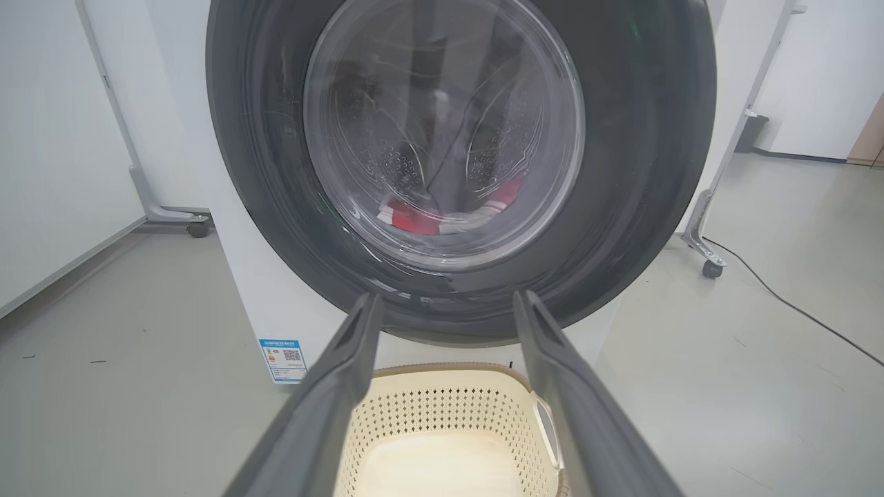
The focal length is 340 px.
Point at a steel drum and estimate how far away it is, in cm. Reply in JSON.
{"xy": [387, 152], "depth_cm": 41.8}
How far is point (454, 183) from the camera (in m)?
0.440
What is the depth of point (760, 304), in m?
1.017
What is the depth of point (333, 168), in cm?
40.6
